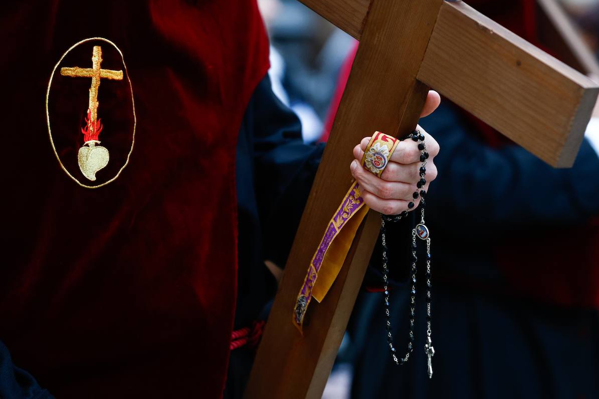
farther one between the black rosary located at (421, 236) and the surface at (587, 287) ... the surface at (587, 287)
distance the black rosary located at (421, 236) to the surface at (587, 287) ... 26.2 inches
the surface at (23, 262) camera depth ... 42.7 inches
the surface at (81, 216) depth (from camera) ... 43.0 inches
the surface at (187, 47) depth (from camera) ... 44.7 inches
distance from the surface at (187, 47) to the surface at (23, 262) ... 11.0 inches
